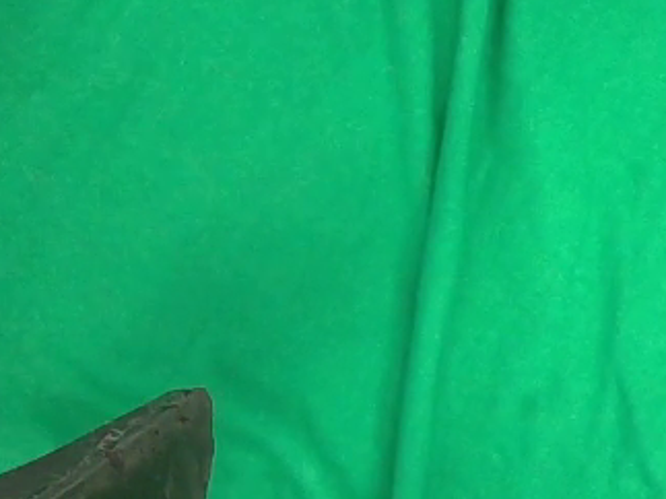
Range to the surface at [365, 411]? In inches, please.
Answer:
About 12.4in.
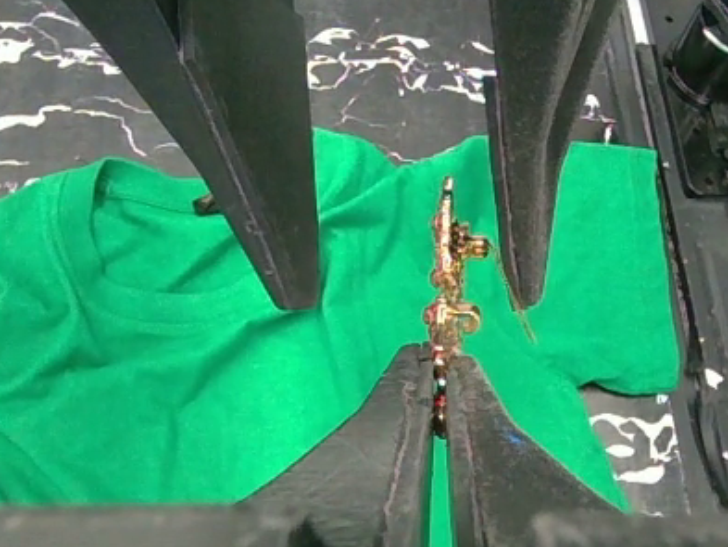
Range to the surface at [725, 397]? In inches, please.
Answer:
About 18.3in.
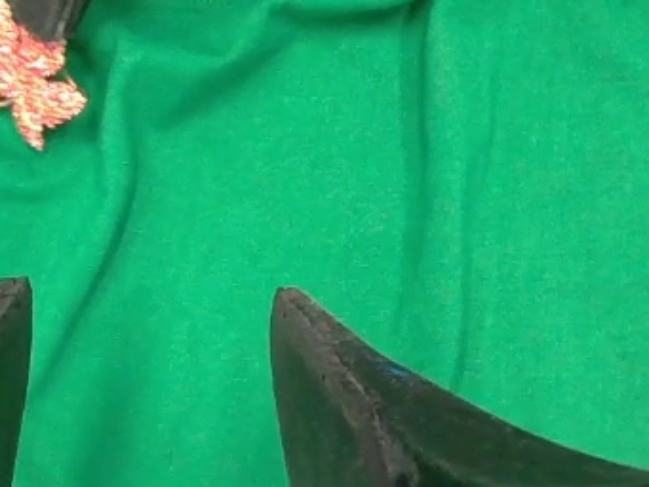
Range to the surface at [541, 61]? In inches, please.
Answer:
About 10.2in.
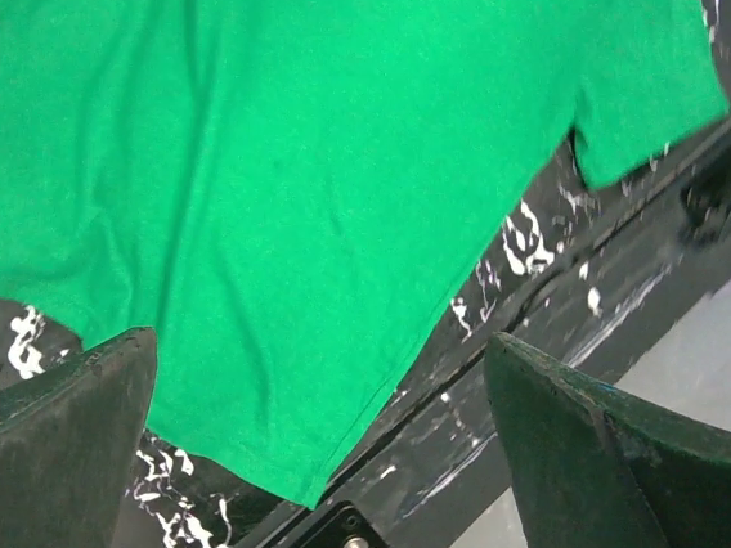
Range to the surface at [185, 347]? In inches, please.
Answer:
About 14.6in.
